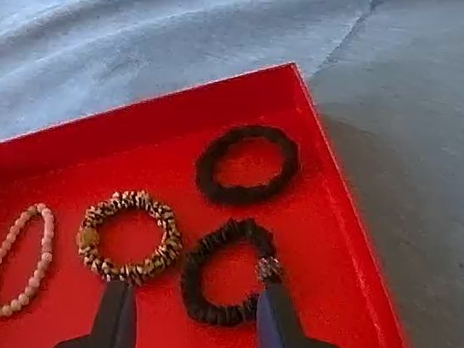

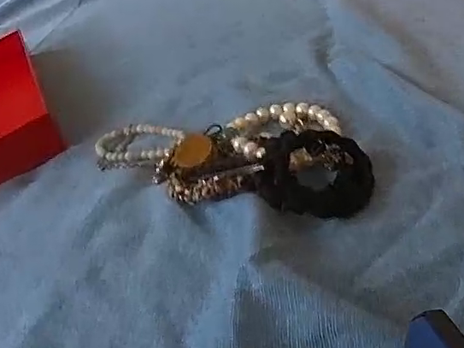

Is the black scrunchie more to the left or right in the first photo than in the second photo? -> left
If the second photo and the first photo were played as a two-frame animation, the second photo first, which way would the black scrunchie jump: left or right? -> left
